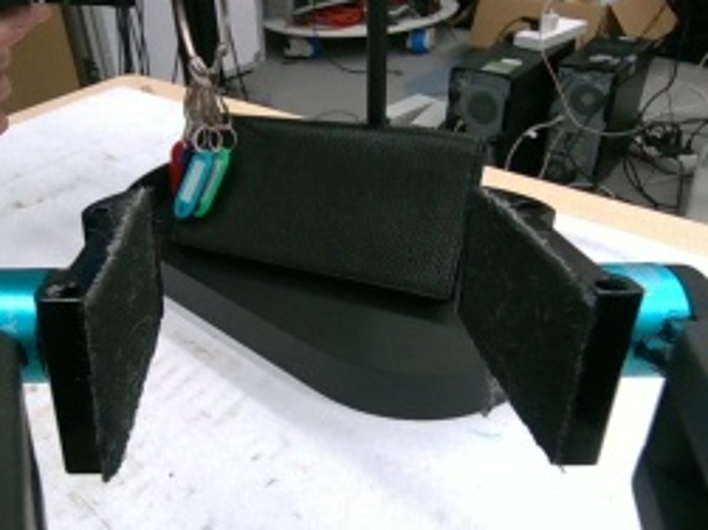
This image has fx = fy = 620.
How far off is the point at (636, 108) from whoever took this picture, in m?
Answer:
About 1.822 metres.
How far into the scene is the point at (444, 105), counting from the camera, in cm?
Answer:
The depth is 189.6 centimetres.
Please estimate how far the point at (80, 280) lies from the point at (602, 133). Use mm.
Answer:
~1756 millimetres
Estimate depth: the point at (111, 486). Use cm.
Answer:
Roughly 25.4 centimetres.
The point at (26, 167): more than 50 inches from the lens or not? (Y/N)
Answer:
N.
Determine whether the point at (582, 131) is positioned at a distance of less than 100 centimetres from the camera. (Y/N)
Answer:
N.
